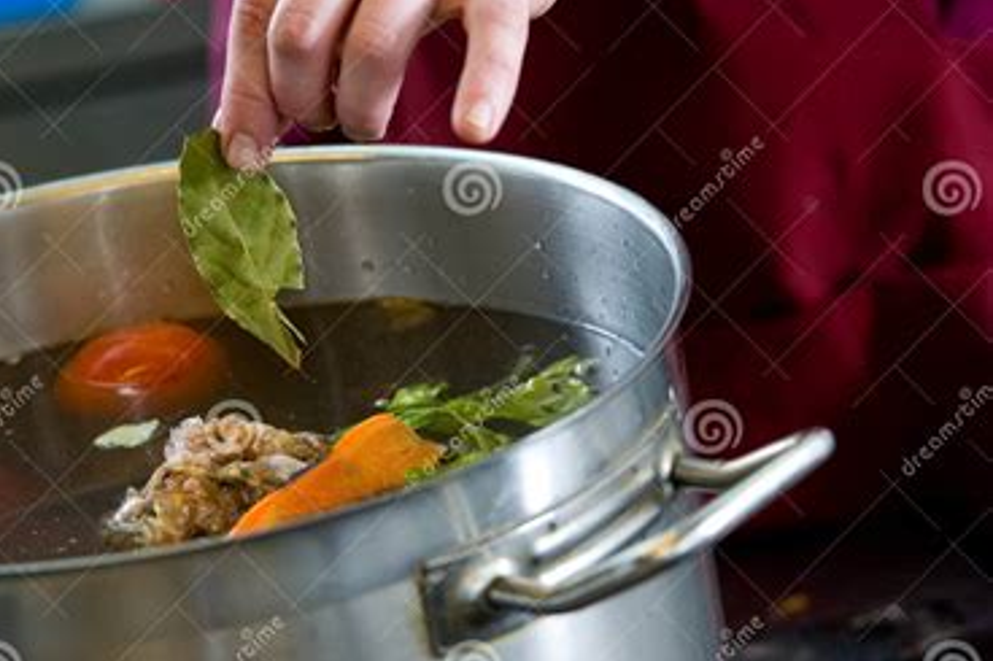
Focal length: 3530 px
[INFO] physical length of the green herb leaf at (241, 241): 0.09 metres
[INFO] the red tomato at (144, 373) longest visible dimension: 0.06 metres
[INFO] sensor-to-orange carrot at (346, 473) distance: 1.12 metres
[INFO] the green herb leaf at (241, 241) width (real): 0.04 metres
